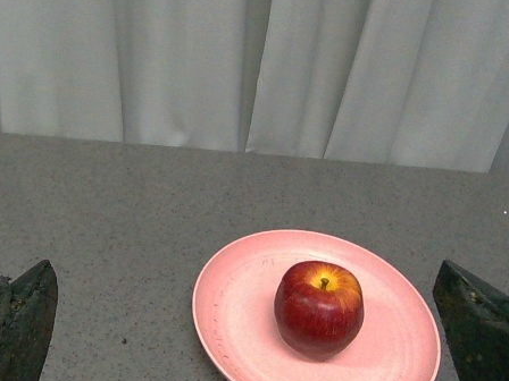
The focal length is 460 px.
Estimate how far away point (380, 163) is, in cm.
73.5
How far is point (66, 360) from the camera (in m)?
0.399
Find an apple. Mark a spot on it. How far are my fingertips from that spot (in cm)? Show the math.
Where the fingertips would meet: at (245, 274), depth ≈ 10.2 cm
Apple: at (317, 304), depth ≈ 37.3 cm
Ahead = object depth − fingertip depth = 37.3 − 10.2 = 27.1 cm
Right of the fingertips ≈ 8.7 cm
Down from the fingertips ≈ 7.4 cm
Straight-line distance = √(ahead² + right² + down²) = √(27.1² + 8.7² + 7.4²) = 29.4 cm
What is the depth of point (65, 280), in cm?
48.0
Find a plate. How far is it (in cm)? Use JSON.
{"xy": [383, 373], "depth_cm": 39.8}
